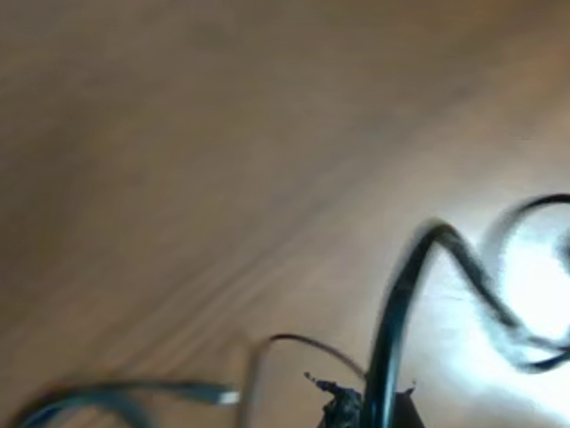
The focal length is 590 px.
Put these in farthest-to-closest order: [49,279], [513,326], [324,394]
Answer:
[513,326] → [324,394] → [49,279]

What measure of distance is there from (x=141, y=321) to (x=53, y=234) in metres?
0.075

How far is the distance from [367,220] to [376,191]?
0.078ft

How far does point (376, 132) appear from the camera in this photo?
448 mm

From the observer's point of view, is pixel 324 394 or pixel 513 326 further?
pixel 513 326

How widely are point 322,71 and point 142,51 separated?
0.414 feet

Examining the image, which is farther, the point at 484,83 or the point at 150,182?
the point at 484,83

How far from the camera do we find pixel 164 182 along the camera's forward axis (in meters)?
0.405

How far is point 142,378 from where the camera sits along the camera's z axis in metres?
0.386

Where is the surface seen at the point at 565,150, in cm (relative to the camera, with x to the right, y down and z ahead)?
(25.1, -5.8, 49.2)

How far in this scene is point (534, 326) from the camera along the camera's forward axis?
46.1 centimetres

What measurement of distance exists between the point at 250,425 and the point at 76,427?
105 millimetres

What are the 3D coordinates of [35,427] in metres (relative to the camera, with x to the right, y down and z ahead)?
(-0.142, 0.123, 0.364)

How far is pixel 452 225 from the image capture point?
452 mm

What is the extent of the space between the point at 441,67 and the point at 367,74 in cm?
6.8

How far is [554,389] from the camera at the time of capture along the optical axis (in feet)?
1.502

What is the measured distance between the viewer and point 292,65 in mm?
438

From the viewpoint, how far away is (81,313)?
0.383m

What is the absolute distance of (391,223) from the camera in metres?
0.441

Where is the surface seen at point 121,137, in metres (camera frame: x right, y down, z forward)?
(-0.104, -0.050, 0.403)

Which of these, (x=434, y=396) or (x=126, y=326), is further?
(x=434, y=396)

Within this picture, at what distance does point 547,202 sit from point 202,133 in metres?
0.294

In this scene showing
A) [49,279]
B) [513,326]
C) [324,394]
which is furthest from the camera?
[513,326]
